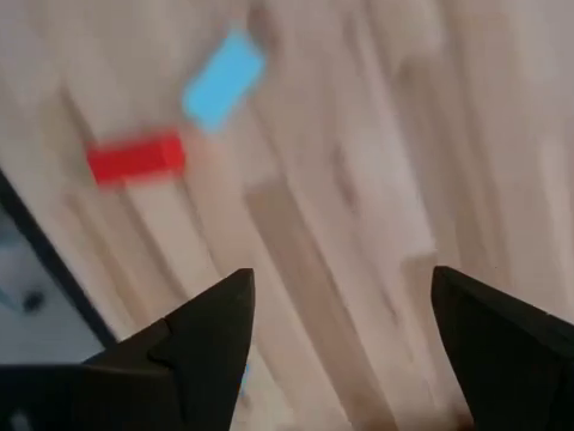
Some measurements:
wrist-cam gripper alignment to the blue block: left: 3 in; up: 2 in
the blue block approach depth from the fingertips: 7 in
